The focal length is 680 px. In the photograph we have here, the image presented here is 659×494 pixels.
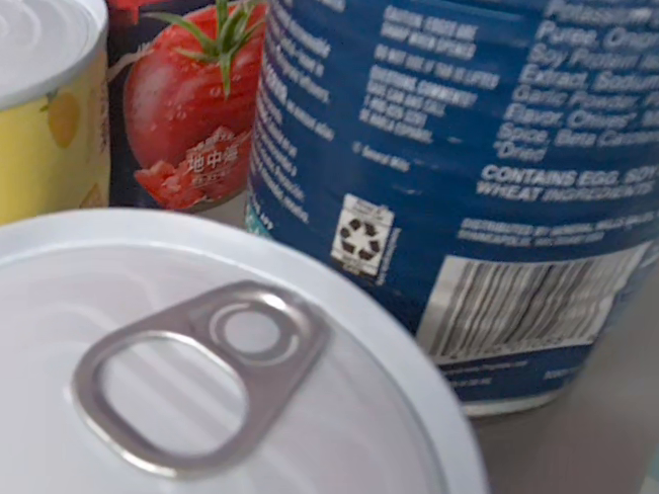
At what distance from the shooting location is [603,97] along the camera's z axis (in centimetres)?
11.2

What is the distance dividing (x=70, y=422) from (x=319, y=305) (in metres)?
0.035

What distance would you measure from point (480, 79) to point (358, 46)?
19mm

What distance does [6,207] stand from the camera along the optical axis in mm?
121

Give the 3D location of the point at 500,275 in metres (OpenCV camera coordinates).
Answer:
(0.026, 0.005, 0.130)

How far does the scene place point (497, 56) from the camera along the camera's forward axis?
109 millimetres

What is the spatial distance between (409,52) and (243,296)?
0.047 meters

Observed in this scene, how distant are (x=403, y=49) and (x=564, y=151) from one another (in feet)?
0.089

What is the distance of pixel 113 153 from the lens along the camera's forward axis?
0.177 metres

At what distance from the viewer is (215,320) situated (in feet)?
0.266

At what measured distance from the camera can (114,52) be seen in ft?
0.527

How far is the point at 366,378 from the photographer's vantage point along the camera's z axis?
0.080 metres

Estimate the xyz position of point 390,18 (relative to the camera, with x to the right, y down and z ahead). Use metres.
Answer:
(0.007, -0.031, 0.111)

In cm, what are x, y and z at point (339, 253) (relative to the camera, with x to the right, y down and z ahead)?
(0.0, 0.1, 13.5)

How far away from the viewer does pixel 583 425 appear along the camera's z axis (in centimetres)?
17.1

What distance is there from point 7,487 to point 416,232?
8.4 cm

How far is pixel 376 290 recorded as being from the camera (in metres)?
0.135
